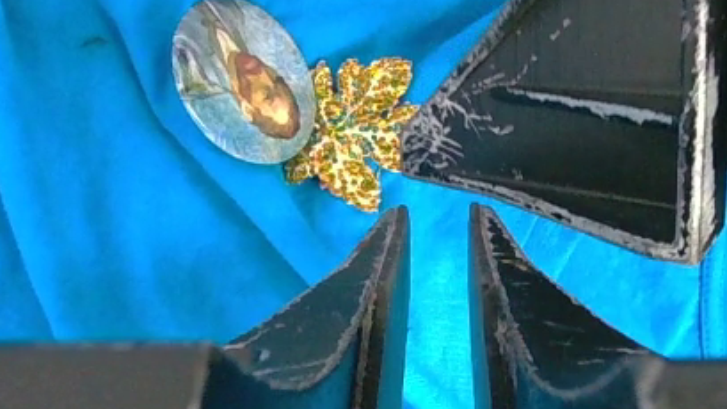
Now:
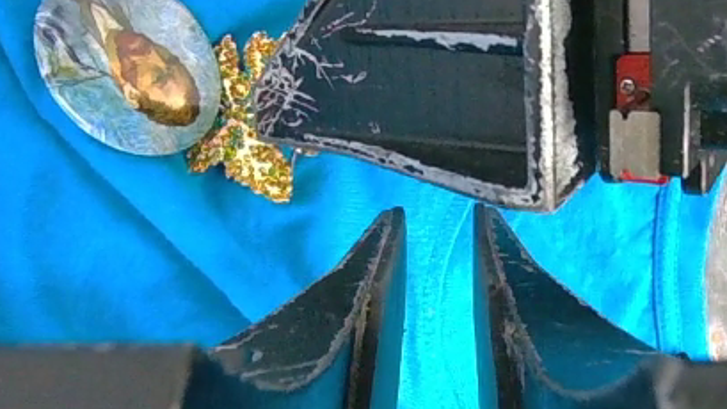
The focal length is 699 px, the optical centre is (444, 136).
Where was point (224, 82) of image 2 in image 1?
[320, 102]
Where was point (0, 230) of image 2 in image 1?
[125, 226]
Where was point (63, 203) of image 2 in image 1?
[178, 205]
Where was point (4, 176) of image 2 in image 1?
[130, 179]
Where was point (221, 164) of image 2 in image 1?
[316, 176]
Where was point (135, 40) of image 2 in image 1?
[250, 61]
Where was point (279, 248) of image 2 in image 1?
hidden
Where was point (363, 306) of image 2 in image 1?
on the gripper
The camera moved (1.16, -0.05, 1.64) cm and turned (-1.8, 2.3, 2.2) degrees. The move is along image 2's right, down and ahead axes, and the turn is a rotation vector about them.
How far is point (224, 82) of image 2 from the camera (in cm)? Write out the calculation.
Same point in image 1: (320, 102)
Lens distortion: small
Without the rotation = (320, 102) rotated by (1.8, -2.3, -2.2) degrees = (289, 85)
Disparity in x = 289 - 224 = 65 px
Pixels from centre = 289 - 444 = -155 px
Depth = (focal length · move right - pixels from centre · move ahead) / disparity = (699 · 1.16 - (-155) · 1.64) / 65 = (810.84 - (-254.2)) / 65 = 1065.04 / 65 = 16.4 cm
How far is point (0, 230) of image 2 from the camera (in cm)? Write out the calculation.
Same point in image 1: (125, 226)
Lens distortion: small
Without the rotation = (125, 226) rotated by (1.8, -2.3, -2.2) degrees = (95, 218)
Disparity in x = 95 - 0 = 95 px
Pixels from centre = 95 - 444 = -349 px
Depth = (focal length · move right - pixels from centre · move ahead) / disparity = (699 · 1.16 - (-349) · 1.64) / 95 = (810.84 - (-572.36)) / 95 = 1383.2 / 95 = 14.6 cm
